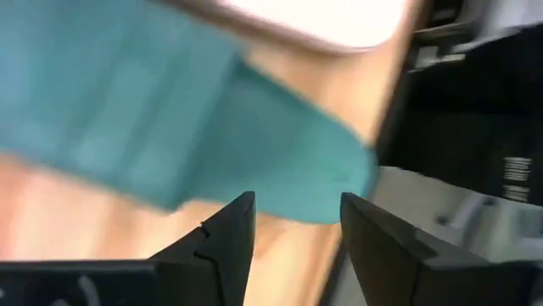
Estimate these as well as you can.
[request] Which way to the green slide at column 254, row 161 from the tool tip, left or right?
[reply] left
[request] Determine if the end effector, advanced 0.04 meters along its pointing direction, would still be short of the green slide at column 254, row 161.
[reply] yes
